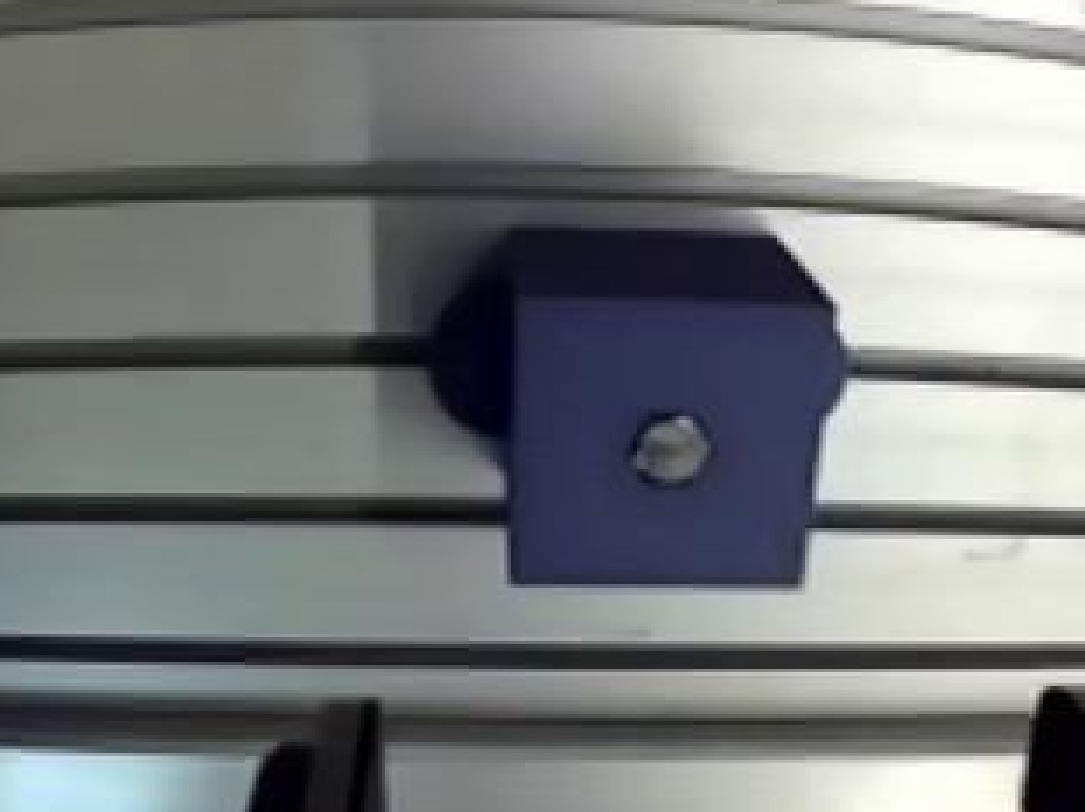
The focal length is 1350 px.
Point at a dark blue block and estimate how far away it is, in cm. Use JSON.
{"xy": [617, 334], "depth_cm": 30.3}
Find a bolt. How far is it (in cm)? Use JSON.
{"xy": [666, 453], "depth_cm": 31.5}
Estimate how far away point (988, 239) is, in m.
0.360
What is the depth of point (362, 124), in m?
0.346
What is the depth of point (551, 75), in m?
0.340
